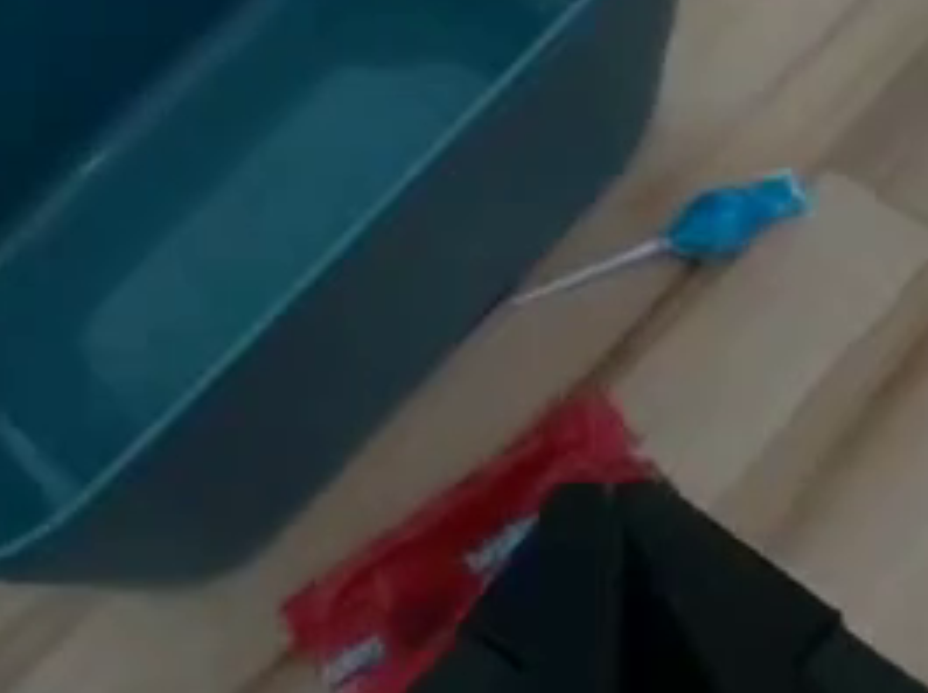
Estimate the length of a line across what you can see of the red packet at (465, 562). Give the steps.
Physical size ≈ 11.0 cm
Edges: (319, 668), (632, 444)
Size in the image = √((632 − 319)² + (668 − 444)²) = 385 px
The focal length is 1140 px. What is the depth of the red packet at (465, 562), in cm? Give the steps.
Distance = focal length × physical size / size in the image = 1140 × 11.0 / 385 = 32.6 cm
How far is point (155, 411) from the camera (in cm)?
35.8
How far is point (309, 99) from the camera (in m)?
0.396
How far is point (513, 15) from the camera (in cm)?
39.5
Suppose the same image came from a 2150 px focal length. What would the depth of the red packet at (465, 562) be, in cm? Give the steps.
Distance = focal length × physical size / size in the image = 2150 × 11.0 / 385 = 61.4 cm
